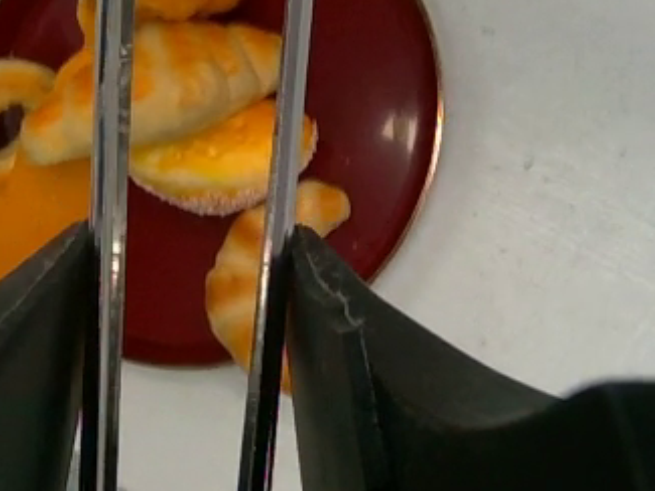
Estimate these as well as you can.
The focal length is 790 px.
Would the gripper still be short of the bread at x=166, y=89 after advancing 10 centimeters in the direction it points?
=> Yes
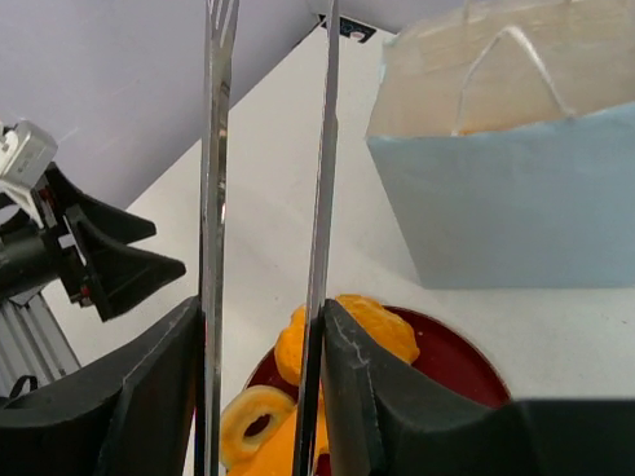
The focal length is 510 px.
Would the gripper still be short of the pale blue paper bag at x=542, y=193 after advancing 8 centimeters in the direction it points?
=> Yes
